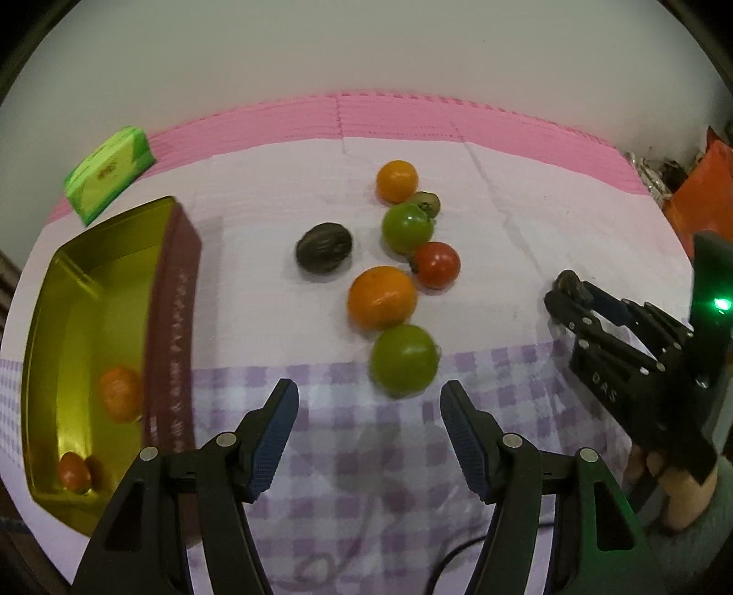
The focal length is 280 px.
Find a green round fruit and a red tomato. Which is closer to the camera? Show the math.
Green round fruit: at (429, 201), depth ≈ 19.3 cm
Red tomato: at (436, 263), depth ≈ 16.8 cm
Comparison: 16.8 < 19.3
Closer: red tomato
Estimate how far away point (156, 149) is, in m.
0.277
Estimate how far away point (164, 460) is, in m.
0.062
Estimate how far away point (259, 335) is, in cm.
16.7
